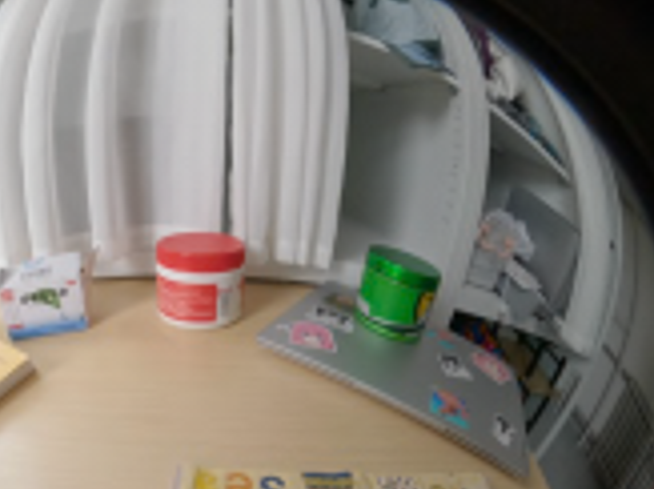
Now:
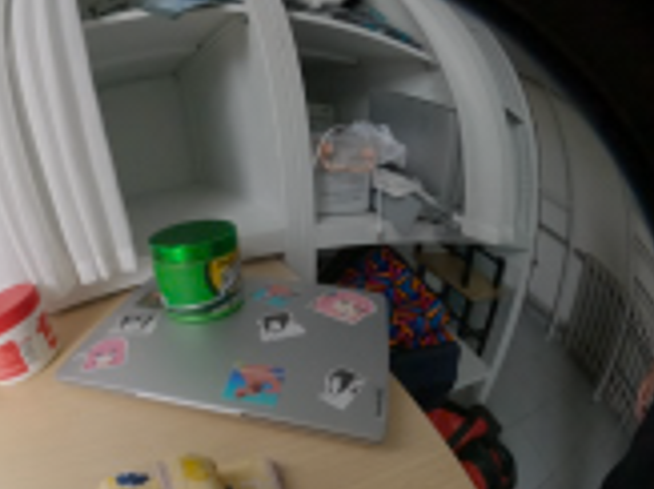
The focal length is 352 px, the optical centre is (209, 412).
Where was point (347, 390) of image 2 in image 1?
[506, 433]
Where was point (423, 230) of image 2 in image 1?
[529, 322]
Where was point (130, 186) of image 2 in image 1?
hidden
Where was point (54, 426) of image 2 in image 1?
[256, 387]
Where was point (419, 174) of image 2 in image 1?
[538, 273]
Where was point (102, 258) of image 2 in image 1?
[306, 245]
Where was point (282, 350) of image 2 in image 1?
[460, 387]
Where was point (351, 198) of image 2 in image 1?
[487, 275]
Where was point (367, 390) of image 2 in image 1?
[518, 437]
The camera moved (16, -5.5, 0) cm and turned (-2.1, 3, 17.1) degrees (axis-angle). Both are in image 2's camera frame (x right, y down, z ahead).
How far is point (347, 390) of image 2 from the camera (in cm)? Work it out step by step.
Same point in image 1: (506, 433)
Lens distortion: too large to triangulate
Depth ≈ 26.0 cm
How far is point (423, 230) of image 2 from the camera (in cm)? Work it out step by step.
Same point in image 1: (529, 322)
Lens distortion: too large to triangulate
Depth ≈ 46.8 cm
